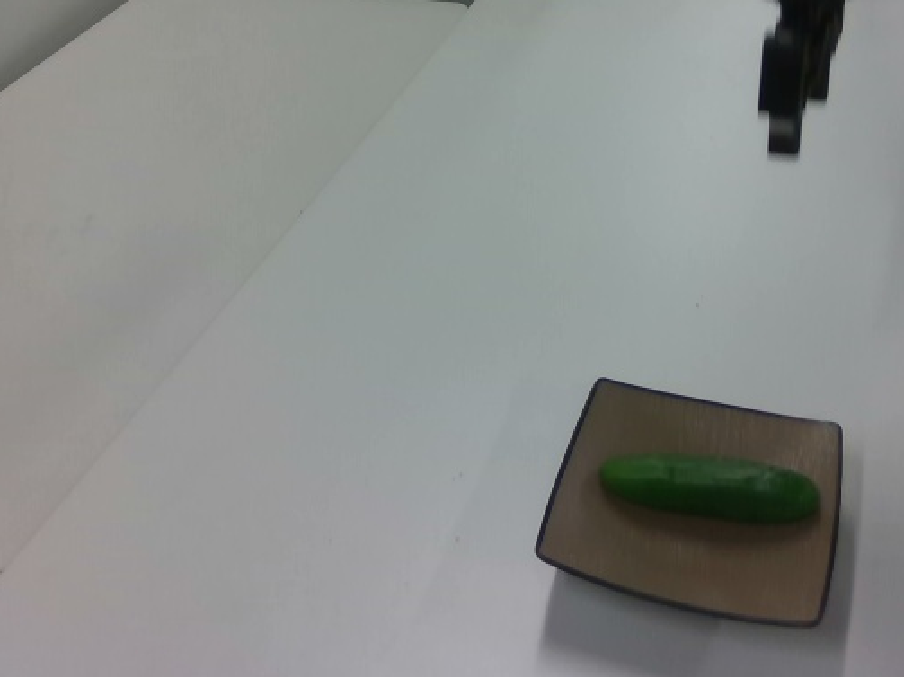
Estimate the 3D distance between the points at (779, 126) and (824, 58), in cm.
9.9
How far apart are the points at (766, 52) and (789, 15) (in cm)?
3.5
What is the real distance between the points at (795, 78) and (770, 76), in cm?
1.7
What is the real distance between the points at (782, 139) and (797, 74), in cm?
6.2
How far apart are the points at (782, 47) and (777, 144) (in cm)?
8.2
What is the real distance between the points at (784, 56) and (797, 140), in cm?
7.7
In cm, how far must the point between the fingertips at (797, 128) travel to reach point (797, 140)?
5.3
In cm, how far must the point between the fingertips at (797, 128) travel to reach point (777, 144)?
5.8
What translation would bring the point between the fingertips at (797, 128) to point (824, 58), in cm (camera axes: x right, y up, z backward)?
2.3, 5.5, -0.6
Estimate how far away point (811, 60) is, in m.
0.77
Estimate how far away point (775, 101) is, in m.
0.77
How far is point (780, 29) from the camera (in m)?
0.76
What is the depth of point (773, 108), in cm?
75.9
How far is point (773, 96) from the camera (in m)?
0.78
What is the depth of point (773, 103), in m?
0.76
